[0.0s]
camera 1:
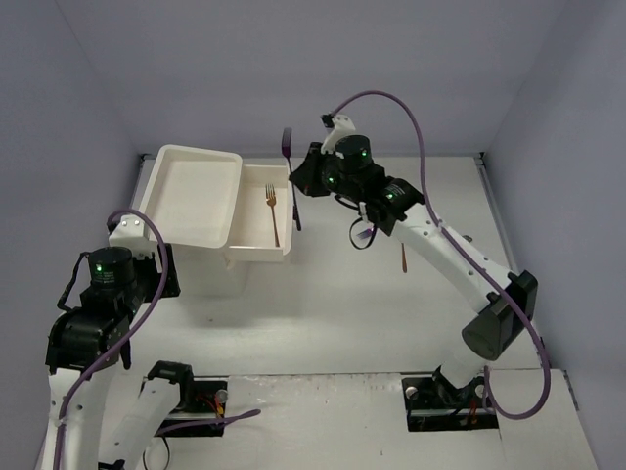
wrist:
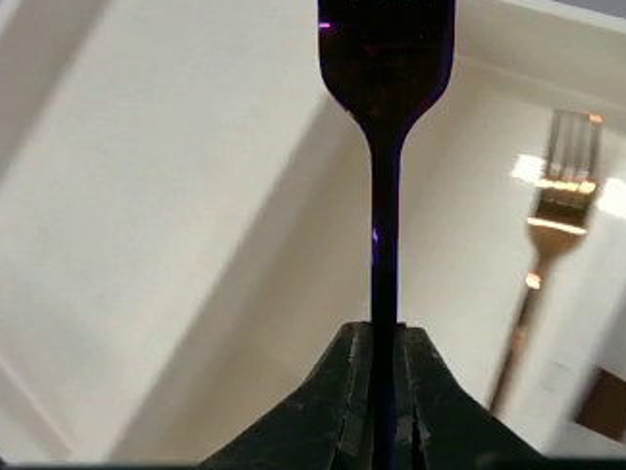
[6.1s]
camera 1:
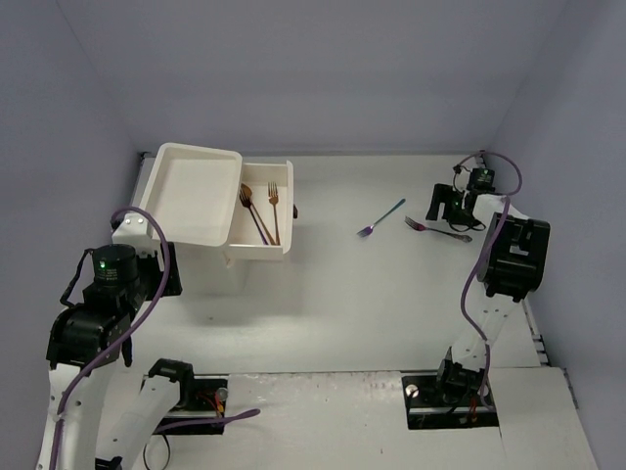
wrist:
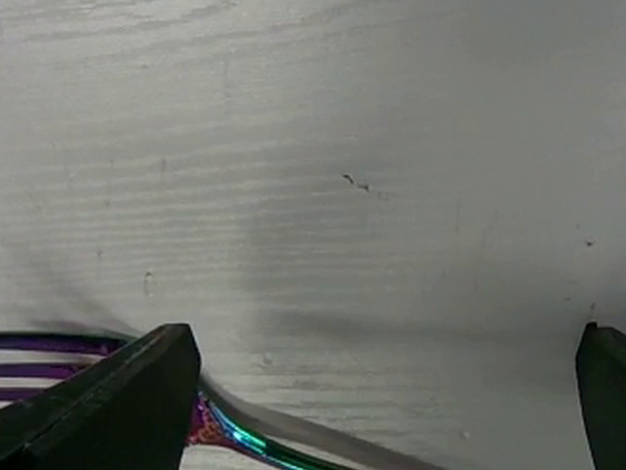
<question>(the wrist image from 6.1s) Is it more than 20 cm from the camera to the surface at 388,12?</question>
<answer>No.</answer>
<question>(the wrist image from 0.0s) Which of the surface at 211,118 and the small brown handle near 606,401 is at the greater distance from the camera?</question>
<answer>The surface at 211,118.</answer>
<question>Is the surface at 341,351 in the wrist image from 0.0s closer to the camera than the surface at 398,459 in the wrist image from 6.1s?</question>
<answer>Yes.</answer>
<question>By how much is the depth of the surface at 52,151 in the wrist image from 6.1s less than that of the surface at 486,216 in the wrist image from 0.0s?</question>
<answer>16.3 cm.</answer>
